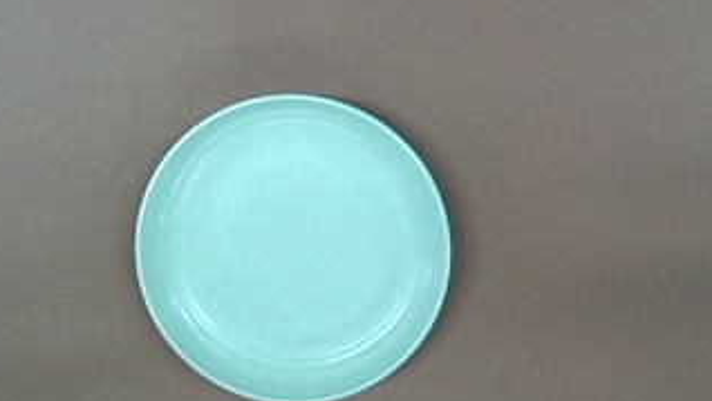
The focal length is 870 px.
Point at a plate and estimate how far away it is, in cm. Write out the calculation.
Position in the image: (294, 231)
Edges: (181, 138), (405, 361)
Size in the image = √((405 - 181)² + (361 - 138)²) = 316 px
Real size ≈ 20.1 cm
Depth = focal length · real size / size in the image = 870 · 20.1 / 316 = 55.3 cm
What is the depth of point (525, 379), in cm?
57.7
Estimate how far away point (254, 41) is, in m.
0.558
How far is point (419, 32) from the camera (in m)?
0.556
